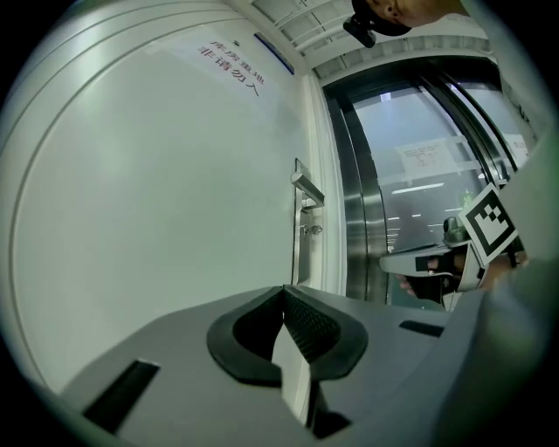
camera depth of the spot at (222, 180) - 17.7 cm.
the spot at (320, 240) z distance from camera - 34.1 cm.
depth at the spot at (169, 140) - 11.9 cm.
